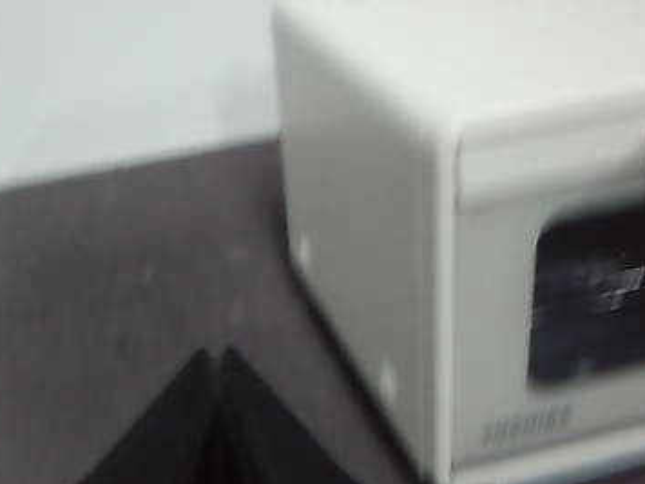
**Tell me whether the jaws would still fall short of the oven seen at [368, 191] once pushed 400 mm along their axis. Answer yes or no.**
No

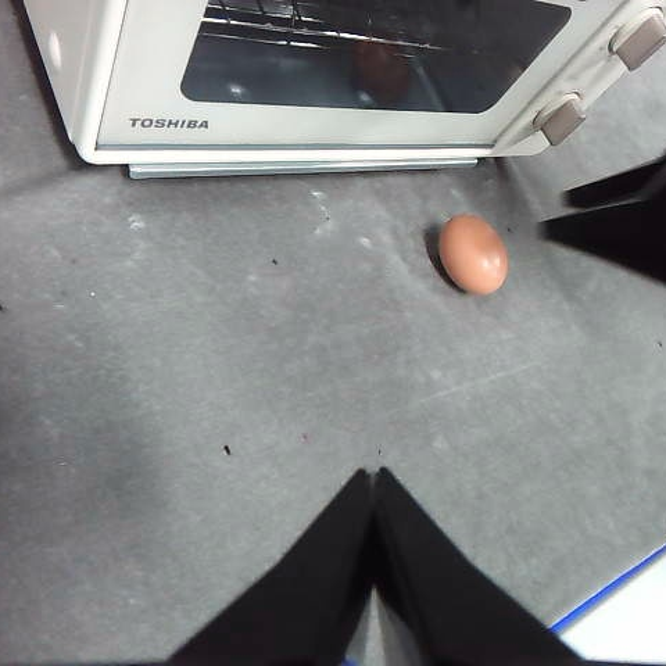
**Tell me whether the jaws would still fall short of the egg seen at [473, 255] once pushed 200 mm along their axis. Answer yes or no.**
Yes

